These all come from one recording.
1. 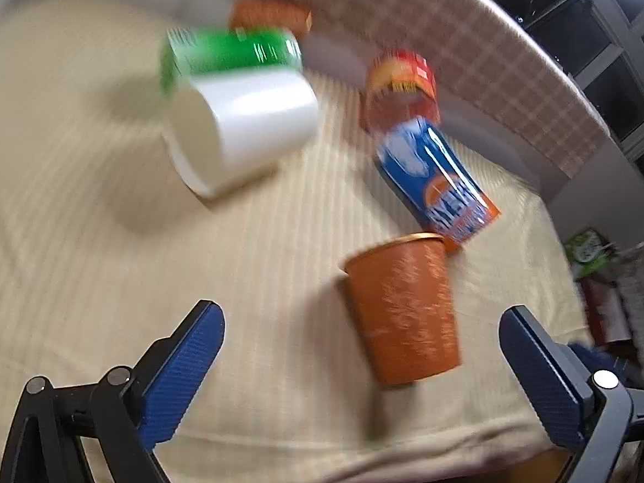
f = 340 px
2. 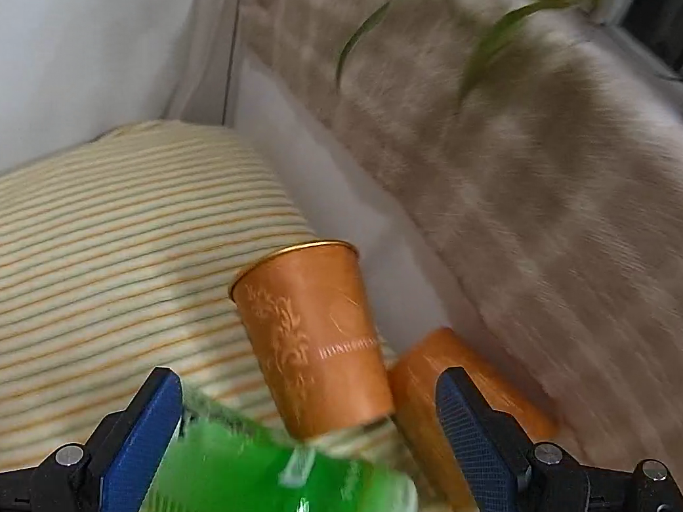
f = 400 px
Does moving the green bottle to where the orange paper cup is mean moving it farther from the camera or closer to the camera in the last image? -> farther
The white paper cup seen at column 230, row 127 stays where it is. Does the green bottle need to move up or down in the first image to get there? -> down
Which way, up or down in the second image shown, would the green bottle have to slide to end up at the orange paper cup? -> up
